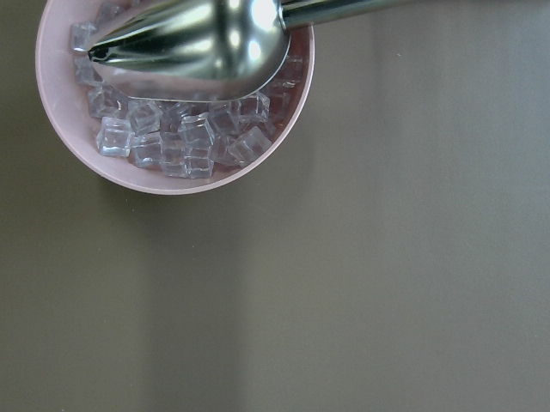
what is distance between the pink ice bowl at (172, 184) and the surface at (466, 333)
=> Close to 295 mm.
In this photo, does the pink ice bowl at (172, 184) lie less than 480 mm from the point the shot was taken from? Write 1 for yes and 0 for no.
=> 1
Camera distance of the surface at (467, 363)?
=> The surface at (467, 363) sits about 366 mm away.
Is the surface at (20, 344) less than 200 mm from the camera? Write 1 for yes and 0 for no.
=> 0
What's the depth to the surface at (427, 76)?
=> 372 mm, roughly.
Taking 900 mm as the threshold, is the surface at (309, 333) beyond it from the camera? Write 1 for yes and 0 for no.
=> 0
